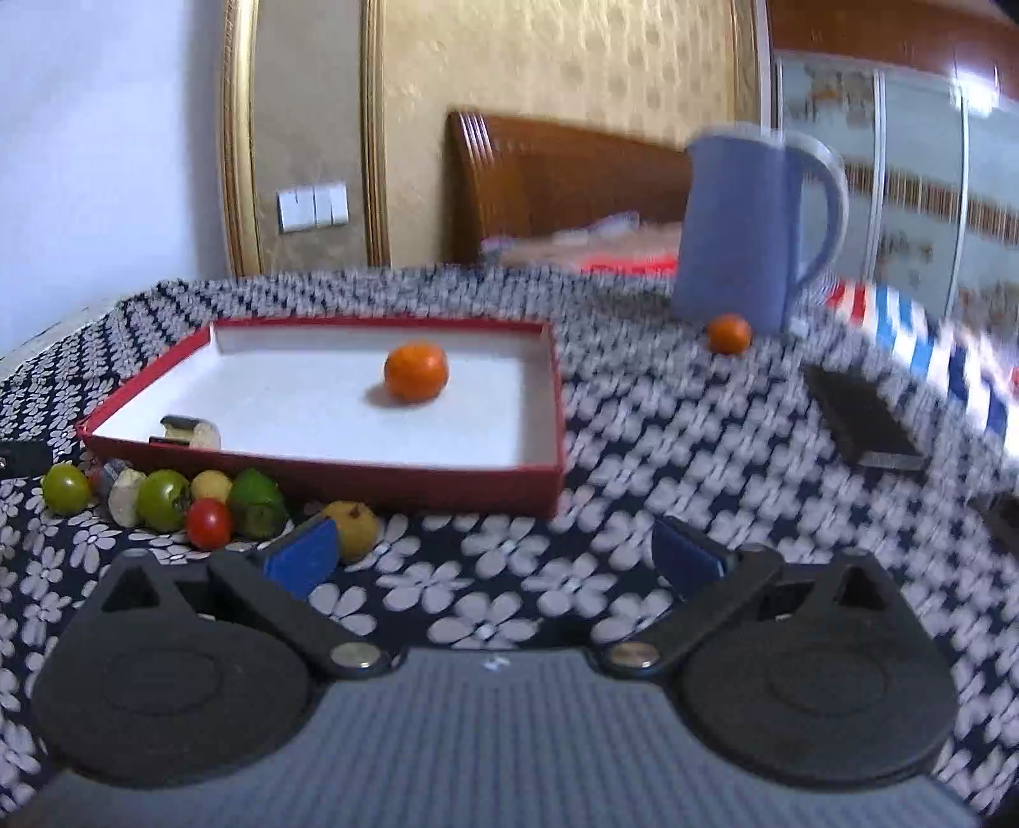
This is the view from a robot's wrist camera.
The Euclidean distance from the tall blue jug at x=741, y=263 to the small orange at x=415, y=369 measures 0.37 metres.
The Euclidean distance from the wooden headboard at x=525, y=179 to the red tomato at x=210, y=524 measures 1.37 metres.
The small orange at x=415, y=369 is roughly 0.04 metres across.
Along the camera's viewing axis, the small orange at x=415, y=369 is 0.31 metres out.
